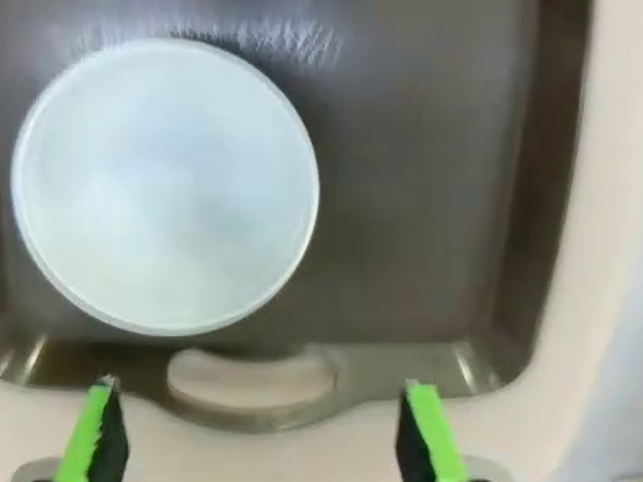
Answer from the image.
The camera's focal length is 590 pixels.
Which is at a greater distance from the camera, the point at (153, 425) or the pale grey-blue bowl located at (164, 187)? point at (153, 425)
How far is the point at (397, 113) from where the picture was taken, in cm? 27
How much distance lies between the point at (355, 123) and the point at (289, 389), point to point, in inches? 5
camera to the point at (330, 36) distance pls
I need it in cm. 25
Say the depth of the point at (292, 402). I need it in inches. 12
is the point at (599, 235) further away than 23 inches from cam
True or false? false
